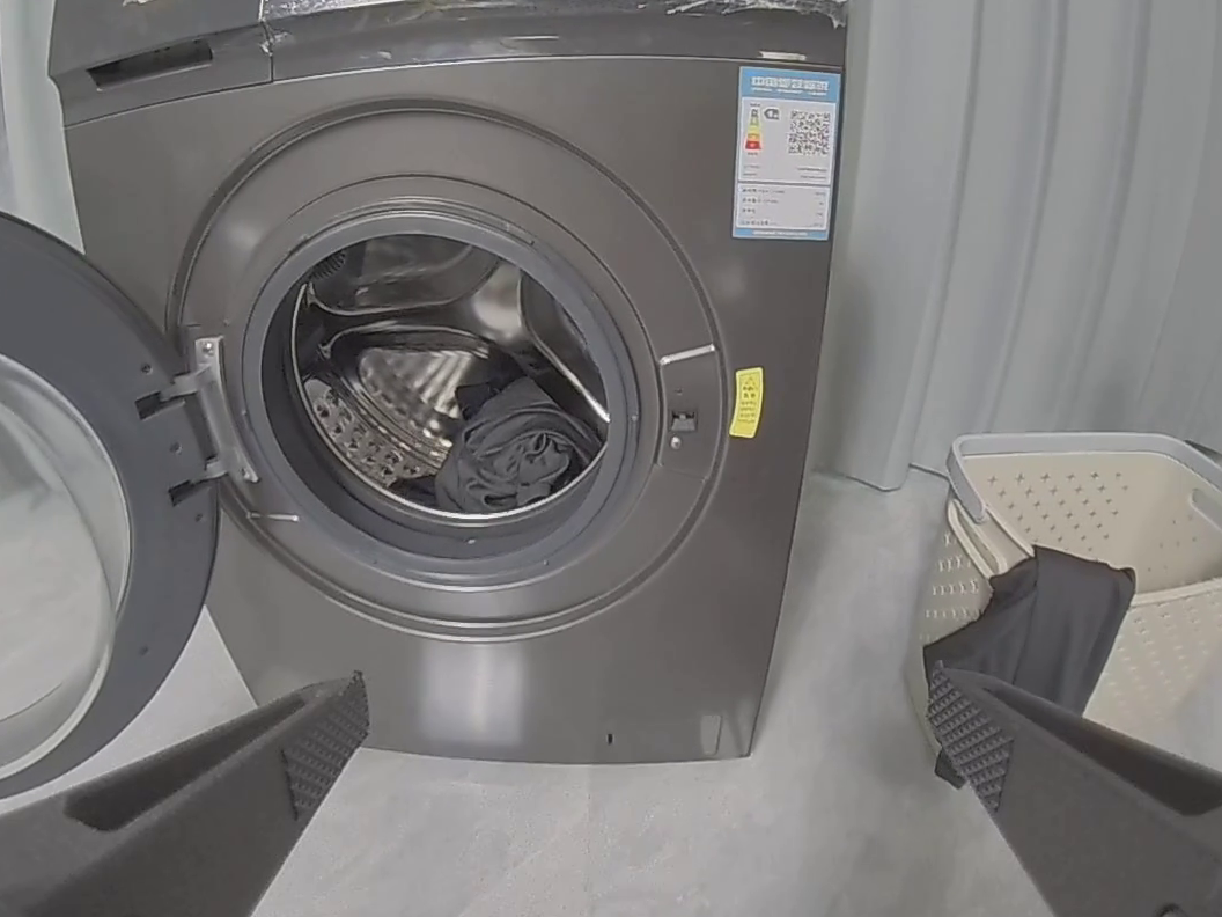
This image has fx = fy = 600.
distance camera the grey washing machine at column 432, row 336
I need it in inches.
About 29.3in from the camera.
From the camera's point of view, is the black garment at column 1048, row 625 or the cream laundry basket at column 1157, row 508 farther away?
The cream laundry basket is the more distant one.
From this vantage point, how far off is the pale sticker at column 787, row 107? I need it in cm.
That's 35.6cm.
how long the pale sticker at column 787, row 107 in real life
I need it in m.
Around 0.110m, longest side.
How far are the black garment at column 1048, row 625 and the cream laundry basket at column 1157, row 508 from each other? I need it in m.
My estimate is 0.427m.
